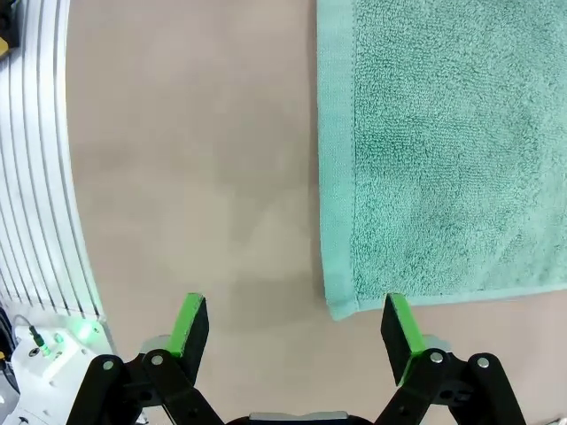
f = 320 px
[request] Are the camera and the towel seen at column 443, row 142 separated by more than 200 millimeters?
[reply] no
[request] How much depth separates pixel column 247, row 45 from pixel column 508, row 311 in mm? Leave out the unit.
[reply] 47
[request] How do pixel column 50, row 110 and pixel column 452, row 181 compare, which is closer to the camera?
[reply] pixel column 452, row 181
